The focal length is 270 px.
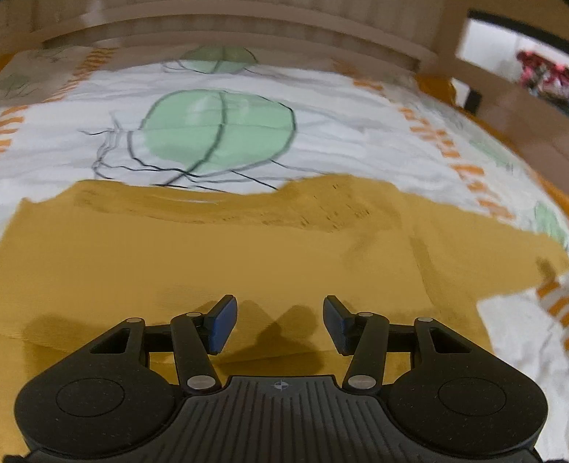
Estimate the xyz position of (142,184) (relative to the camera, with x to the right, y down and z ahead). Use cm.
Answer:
(-14.8, -5.0, 25.4)

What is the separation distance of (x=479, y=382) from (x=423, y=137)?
0.51 m

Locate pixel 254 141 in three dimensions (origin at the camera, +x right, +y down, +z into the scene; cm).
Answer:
(-3.8, -11.7, 33.7)

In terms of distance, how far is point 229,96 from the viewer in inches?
16.02

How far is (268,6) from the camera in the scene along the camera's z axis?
0.78 meters

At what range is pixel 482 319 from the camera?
0.586ft

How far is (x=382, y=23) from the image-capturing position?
2.879ft

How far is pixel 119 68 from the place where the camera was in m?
0.58

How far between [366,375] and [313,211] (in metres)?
0.19

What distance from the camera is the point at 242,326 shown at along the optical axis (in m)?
0.15

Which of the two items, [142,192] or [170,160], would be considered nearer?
[142,192]

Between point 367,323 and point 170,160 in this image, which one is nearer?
point 367,323

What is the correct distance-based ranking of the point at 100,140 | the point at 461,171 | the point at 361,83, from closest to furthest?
the point at 100,140
the point at 461,171
the point at 361,83

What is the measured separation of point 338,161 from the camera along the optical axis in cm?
33.3

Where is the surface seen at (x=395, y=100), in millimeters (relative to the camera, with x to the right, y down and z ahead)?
(303, -361, 640)

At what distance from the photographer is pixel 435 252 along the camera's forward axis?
228 mm

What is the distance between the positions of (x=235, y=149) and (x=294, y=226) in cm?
15.2

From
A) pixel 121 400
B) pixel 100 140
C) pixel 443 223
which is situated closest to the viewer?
pixel 121 400

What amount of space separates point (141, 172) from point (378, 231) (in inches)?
10.16

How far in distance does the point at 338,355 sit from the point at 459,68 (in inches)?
49.94

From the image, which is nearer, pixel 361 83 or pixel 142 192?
pixel 142 192

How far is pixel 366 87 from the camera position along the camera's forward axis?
0.67m

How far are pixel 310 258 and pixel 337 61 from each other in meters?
0.93
